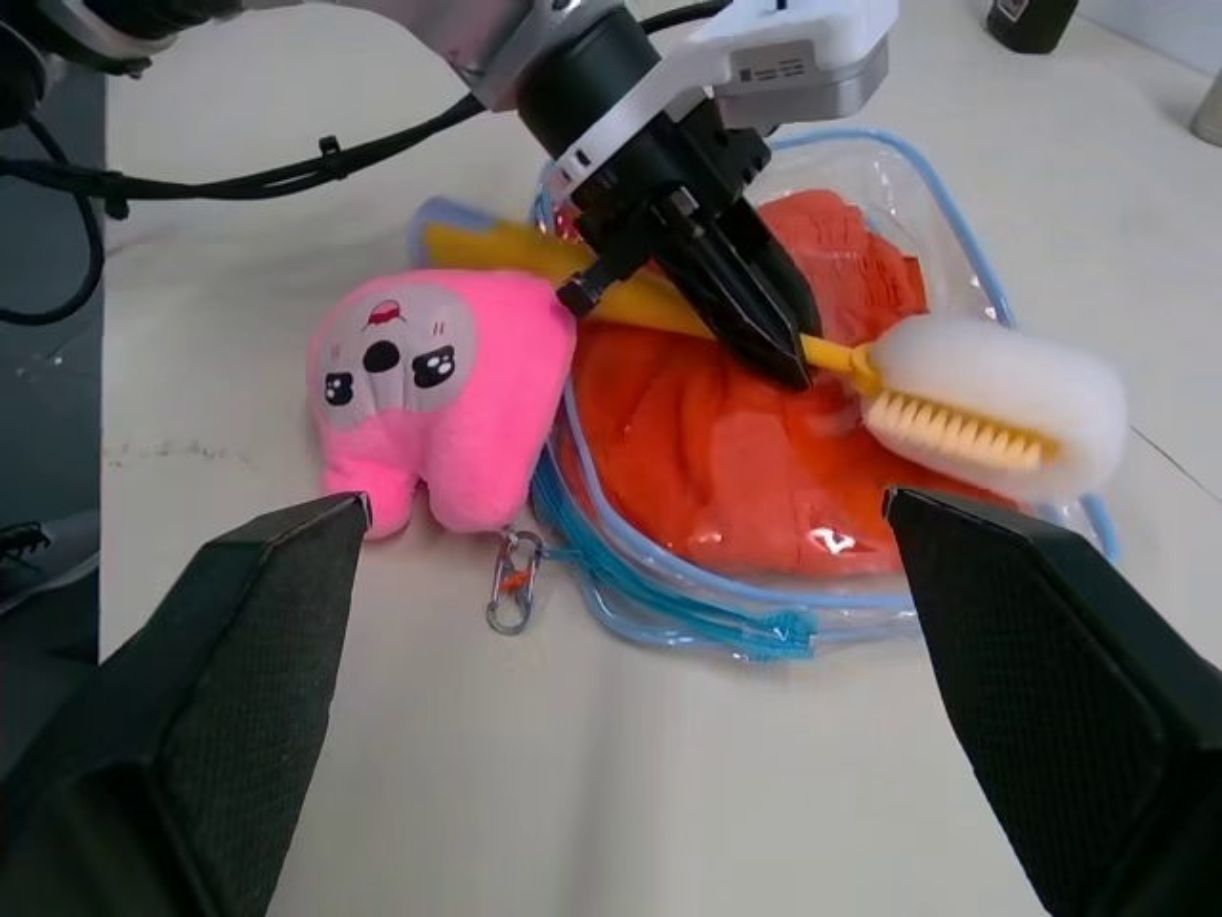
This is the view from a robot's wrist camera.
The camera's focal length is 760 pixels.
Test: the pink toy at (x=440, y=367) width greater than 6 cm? yep
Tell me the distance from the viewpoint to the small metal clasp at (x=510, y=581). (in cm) 24.2 cm
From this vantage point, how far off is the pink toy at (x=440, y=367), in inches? 9.0 in
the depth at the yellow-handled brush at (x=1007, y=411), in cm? 23.2 cm
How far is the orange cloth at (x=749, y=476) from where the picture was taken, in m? 0.248 m
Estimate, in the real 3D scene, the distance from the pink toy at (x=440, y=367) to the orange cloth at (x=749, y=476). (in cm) 10.4 cm
